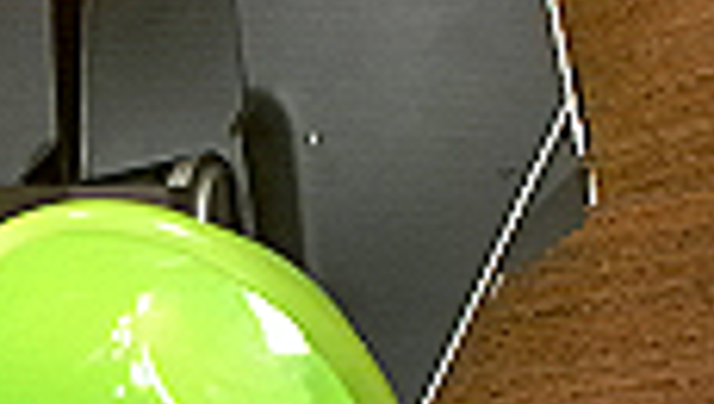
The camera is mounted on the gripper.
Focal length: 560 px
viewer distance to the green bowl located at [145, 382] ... 6.2 inches
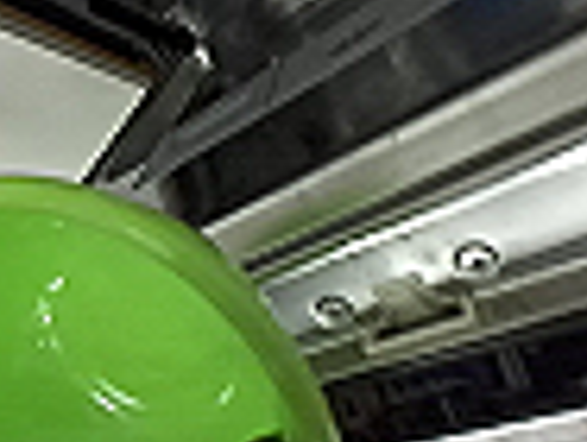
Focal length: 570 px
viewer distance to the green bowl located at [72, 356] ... 6.6 inches
